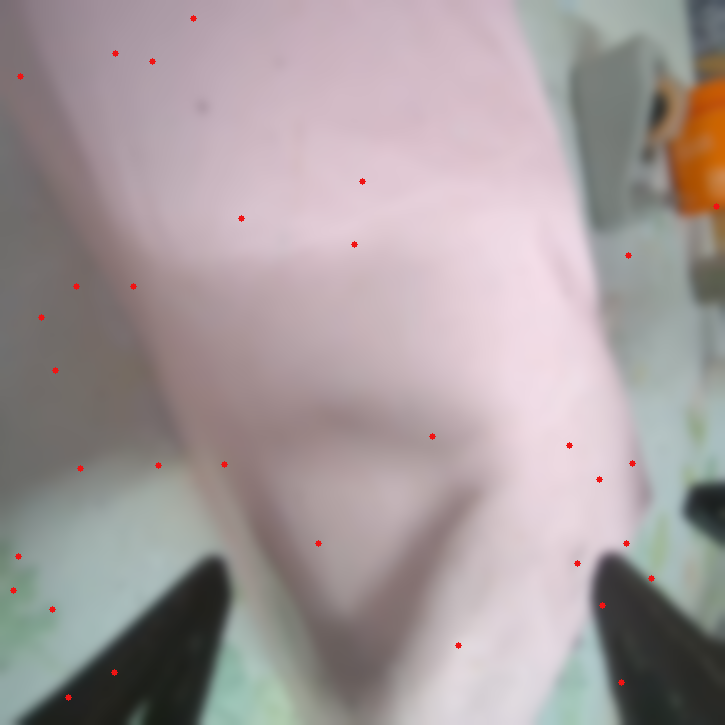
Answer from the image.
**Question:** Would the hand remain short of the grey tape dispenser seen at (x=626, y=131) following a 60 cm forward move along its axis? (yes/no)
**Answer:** no

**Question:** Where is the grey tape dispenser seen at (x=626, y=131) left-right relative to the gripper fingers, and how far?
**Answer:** right: 15.5 cm

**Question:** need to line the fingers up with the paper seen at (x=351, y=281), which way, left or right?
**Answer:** left

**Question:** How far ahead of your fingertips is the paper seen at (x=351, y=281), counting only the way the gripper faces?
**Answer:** 2.6 cm

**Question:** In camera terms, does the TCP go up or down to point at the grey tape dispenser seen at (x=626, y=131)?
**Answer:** up

